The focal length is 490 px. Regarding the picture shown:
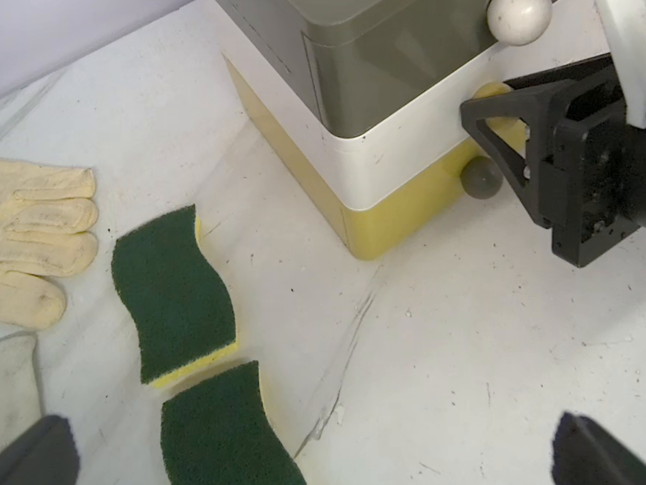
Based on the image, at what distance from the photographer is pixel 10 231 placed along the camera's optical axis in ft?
1.404

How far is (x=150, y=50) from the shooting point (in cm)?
50.9

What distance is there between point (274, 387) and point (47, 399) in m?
0.166

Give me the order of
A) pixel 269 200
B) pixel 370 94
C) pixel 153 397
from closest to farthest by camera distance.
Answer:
pixel 370 94 → pixel 153 397 → pixel 269 200

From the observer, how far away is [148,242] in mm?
386

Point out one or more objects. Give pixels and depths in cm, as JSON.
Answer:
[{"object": "white knob", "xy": [519, 11], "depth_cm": 22.5}, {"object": "white drawer", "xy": [388, 157], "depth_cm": 28.0}, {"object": "grey knob", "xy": [481, 181], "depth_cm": 34.5}]

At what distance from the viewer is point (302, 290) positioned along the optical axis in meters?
0.377

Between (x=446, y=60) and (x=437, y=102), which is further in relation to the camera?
(x=437, y=102)

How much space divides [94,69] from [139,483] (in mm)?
381

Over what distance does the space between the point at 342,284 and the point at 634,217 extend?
0.671ft

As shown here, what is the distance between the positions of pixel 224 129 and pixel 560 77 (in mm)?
296

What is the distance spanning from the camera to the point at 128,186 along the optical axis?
0.440m

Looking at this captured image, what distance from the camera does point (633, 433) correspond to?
311mm

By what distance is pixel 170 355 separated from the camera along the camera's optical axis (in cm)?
34.8

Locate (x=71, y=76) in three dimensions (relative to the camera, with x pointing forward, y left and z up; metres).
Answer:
(0.511, 0.272, 0.169)

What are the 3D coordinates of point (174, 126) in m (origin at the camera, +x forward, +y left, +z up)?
(0.461, 0.143, 0.106)

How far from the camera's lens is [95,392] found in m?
0.370
